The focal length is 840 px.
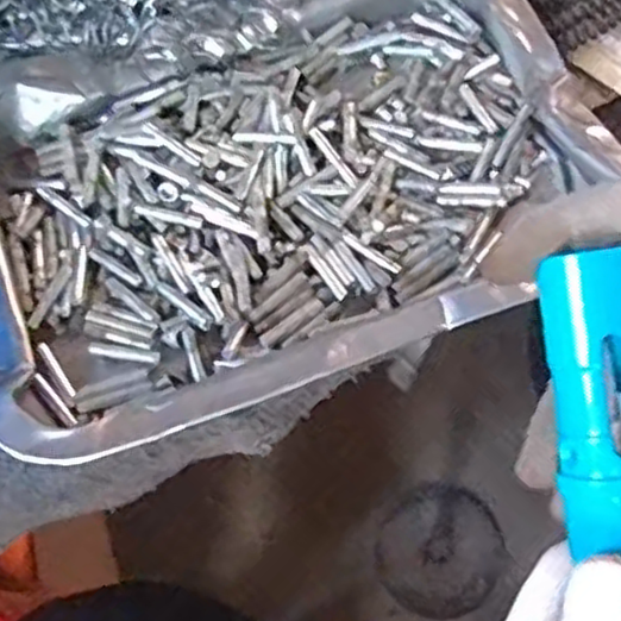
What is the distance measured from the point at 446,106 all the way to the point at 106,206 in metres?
0.150

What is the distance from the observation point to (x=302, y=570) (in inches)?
35.09

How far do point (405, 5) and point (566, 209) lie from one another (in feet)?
0.669

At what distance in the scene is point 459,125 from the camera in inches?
14.01

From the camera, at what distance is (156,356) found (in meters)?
0.321

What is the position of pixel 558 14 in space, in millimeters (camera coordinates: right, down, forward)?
(117, -139, 395)

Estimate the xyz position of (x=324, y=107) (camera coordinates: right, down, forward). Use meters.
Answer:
(0.006, -0.089, 0.369)

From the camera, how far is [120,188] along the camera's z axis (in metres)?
0.355

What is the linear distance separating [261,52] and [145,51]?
0.167 ft

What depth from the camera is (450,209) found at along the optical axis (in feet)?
1.108

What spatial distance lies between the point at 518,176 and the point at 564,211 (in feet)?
0.379

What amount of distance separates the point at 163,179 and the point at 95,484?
0.126 metres

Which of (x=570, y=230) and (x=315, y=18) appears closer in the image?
(x=570, y=230)

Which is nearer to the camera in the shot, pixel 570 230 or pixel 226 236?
pixel 570 230

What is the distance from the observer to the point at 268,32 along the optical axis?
385 millimetres

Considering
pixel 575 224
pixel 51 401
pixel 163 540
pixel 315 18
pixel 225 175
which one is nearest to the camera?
pixel 575 224

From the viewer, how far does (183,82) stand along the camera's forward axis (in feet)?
1.219

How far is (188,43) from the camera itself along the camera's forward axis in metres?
0.380

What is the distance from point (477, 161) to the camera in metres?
0.346

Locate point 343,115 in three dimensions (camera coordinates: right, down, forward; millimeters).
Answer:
(14, -84, 367)

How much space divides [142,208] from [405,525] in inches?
23.98

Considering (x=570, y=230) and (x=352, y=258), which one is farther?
(x=352, y=258)

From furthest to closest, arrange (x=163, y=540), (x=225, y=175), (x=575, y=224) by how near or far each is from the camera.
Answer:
(x=163, y=540) → (x=225, y=175) → (x=575, y=224)
